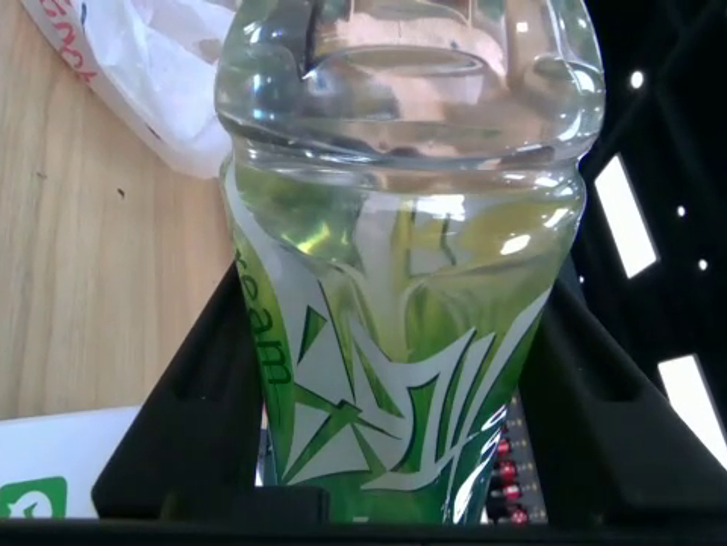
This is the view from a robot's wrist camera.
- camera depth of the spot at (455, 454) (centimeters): 9.2
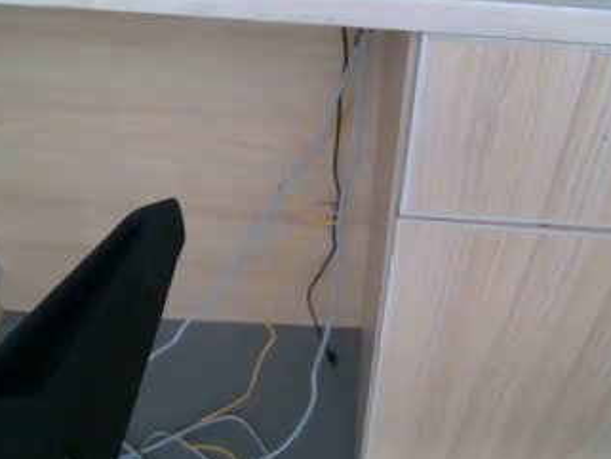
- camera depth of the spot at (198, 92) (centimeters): 96.1
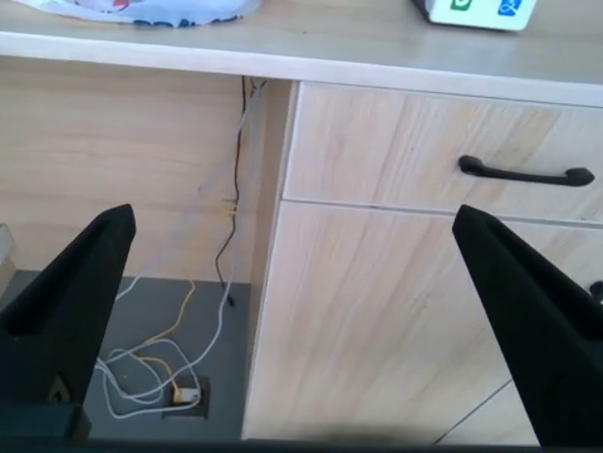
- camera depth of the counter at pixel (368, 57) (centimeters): 34.6
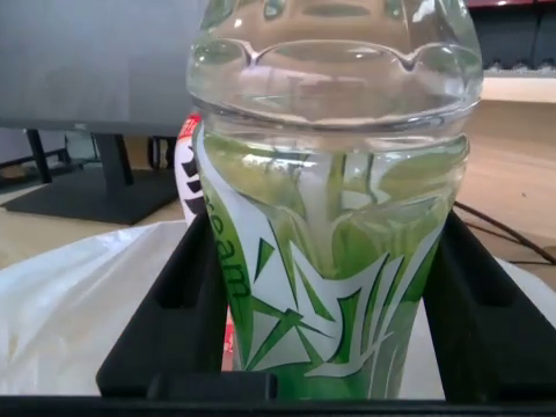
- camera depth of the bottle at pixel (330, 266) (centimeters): 7.6
